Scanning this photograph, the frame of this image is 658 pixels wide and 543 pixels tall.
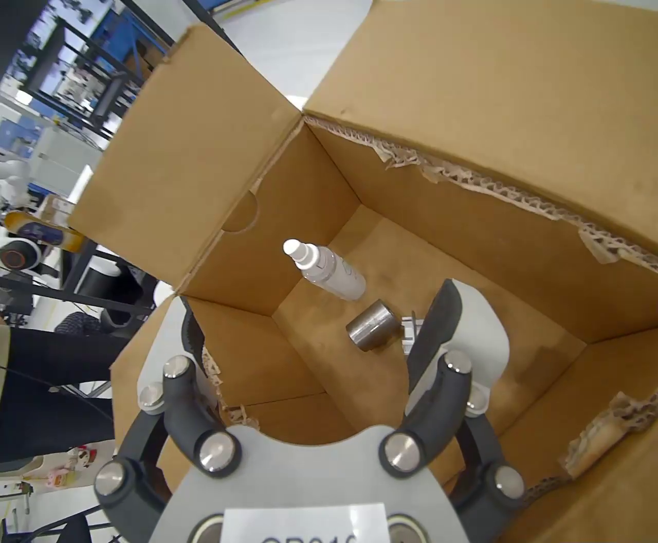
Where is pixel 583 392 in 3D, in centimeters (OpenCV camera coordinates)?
(18.0, 7.9, 15.6)

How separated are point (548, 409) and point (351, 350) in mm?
186

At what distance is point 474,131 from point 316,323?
0.273 m

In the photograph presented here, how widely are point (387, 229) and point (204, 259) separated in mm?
225

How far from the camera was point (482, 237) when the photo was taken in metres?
0.184

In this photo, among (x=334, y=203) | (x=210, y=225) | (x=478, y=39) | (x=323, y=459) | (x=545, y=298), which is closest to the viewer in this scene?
(x=323, y=459)

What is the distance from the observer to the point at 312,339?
0.338 metres

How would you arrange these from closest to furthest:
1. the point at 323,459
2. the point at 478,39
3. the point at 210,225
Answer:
the point at 323,459
the point at 478,39
the point at 210,225

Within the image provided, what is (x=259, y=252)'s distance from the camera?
12.18 inches

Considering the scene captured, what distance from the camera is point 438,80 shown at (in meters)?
0.155

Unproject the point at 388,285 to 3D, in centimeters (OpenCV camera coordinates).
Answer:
(8.1, 1.5, 30.4)

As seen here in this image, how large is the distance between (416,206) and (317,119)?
0.125 meters

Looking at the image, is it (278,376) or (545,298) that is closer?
(545,298)

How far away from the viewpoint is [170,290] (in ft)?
1.895

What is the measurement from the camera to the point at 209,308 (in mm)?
289

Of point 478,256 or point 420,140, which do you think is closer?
point 420,140

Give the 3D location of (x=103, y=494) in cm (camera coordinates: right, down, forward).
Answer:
(-5.6, 5.6, 5.8)

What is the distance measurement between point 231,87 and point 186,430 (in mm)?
263

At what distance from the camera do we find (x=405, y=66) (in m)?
0.174

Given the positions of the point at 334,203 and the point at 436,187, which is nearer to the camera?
the point at 436,187

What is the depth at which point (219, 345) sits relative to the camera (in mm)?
245

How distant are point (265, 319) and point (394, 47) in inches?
13.30

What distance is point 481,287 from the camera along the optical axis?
250mm
